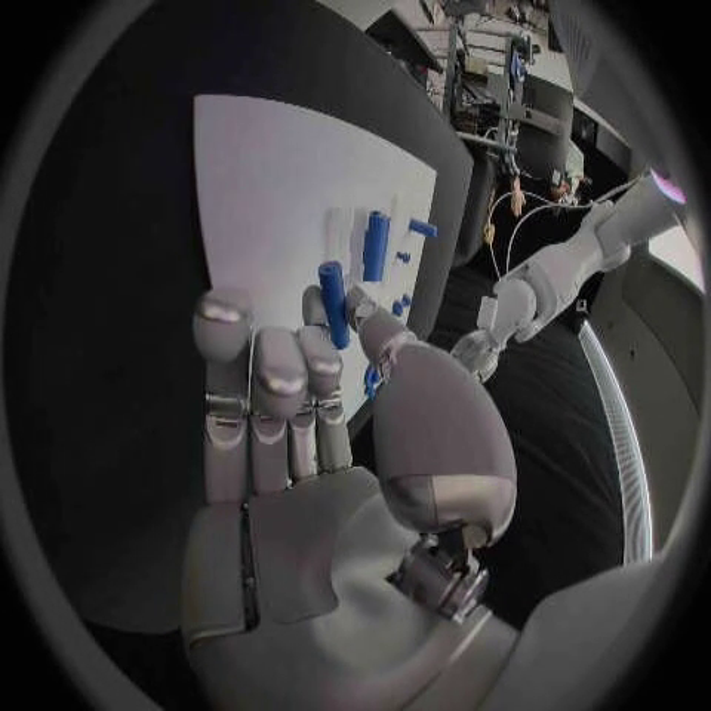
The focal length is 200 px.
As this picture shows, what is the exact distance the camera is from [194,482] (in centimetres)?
15.5

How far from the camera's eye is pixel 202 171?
0.246 ft

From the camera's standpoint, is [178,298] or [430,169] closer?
[178,298]

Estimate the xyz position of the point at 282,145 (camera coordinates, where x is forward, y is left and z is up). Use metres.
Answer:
(0.102, 0.046, 0.113)

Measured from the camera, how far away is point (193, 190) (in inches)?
3.11

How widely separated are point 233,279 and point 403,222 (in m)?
0.239

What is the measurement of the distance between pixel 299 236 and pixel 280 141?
61 mm

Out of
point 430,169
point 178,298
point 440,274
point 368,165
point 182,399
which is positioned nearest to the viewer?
point 178,298

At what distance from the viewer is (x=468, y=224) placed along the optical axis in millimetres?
1151

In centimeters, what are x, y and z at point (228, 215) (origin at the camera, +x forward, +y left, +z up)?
(9.9, 7.5, 6.9)

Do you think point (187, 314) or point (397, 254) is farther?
point (397, 254)

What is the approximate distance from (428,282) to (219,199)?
0.514 m

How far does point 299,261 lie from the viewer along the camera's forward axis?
0.519 ft

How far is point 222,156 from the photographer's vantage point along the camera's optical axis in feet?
0.261

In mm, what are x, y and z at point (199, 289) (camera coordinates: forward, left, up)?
(108, 100, 35)

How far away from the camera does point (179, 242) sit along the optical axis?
8.6 cm

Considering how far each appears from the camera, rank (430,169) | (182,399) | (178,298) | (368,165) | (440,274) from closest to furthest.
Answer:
(178,298) → (182,399) → (368,165) → (430,169) → (440,274)

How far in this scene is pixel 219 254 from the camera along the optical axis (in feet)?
0.346

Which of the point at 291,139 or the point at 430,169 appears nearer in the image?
the point at 291,139

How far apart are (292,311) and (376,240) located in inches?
3.97

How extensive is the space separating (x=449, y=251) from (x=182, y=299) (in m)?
0.684

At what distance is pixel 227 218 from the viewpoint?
0.099m

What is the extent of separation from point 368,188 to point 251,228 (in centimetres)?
12.8
